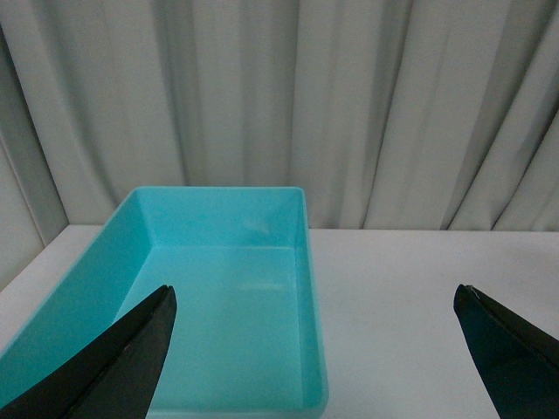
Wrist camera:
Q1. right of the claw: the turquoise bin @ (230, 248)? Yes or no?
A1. no

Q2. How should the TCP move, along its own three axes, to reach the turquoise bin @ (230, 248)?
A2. 0.083 m left / 0.241 m down / 0.358 m forward

